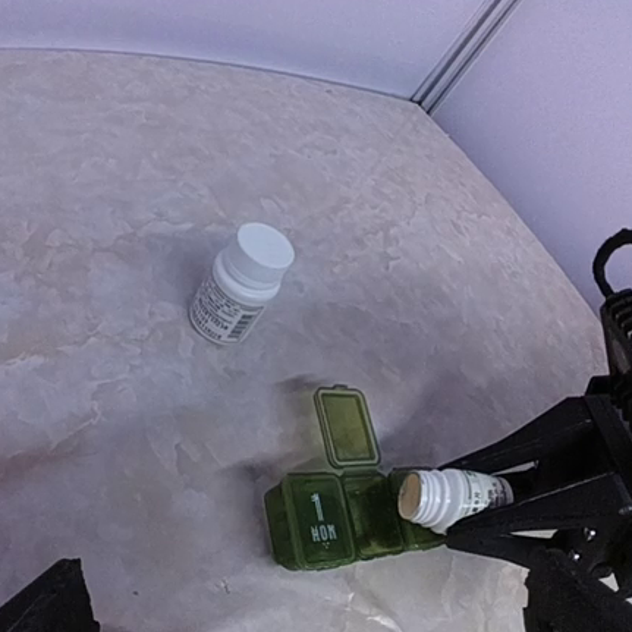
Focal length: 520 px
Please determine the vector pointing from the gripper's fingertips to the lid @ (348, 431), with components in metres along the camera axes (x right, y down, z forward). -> [0.020, -0.005, 0.147]
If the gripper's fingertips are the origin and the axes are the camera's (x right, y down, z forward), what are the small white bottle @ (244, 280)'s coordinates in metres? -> [-0.027, -0.074, 0.134]
